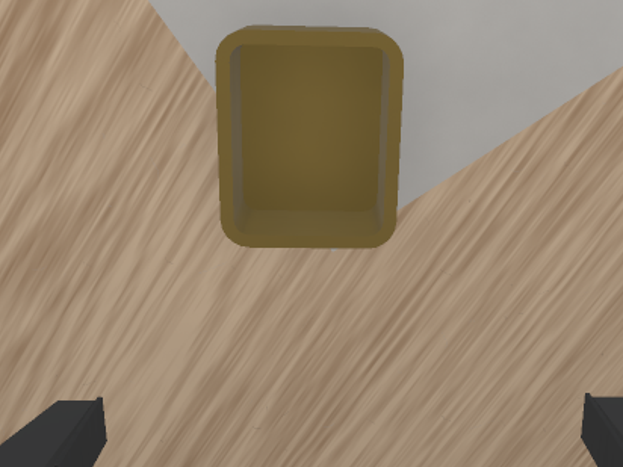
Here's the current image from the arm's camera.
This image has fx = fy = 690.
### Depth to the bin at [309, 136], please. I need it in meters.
about 0.429 m

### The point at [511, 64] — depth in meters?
about 0.414 m

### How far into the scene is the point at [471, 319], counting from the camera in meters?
about 0.473 m

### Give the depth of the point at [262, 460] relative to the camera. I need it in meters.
about 0.514 m

